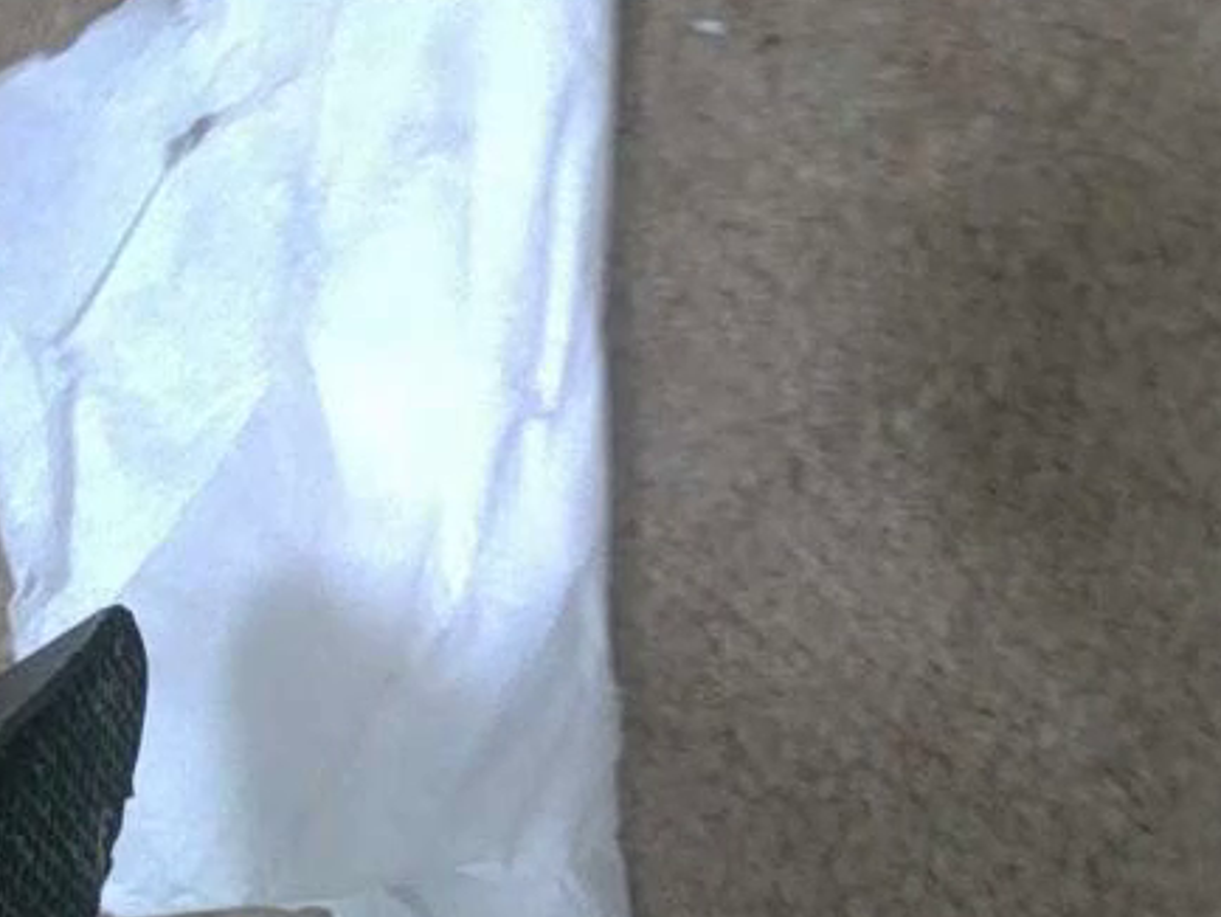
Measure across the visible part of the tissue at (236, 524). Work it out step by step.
Real size ≈ 7.3 cm
Endpoints: (0, 541), (609, 499)
Size in the image = √((609 - 0)² + (541 - 499)²) = 610 px
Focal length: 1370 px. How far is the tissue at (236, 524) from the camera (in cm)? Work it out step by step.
Depth = focal length × real size / size in the image = 1370 × 7.3 / 610 = 16.4 cm
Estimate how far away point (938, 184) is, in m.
0.158
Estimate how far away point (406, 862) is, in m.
0.153
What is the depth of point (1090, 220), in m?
0.157
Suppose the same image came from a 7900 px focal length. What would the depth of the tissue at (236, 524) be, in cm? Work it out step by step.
Depth = focal length × real size / size in the image = 7900 × 7.3 / 610 = 94.5 cm
